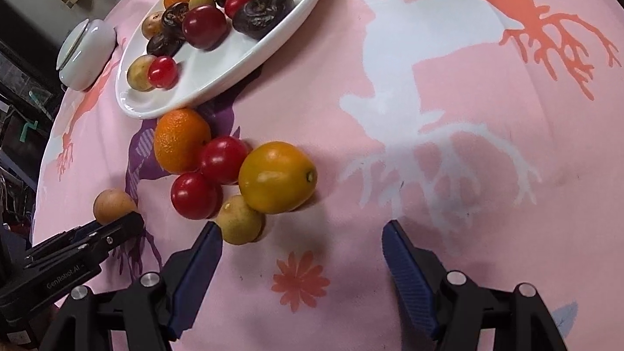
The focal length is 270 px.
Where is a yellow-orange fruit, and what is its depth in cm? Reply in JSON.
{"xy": [276, 183], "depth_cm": 12.4}
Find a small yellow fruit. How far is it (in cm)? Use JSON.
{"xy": [239, 220], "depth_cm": 13.6}
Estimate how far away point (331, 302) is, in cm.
12.3
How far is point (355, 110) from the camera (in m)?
0.153
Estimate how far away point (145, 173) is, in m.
0.207
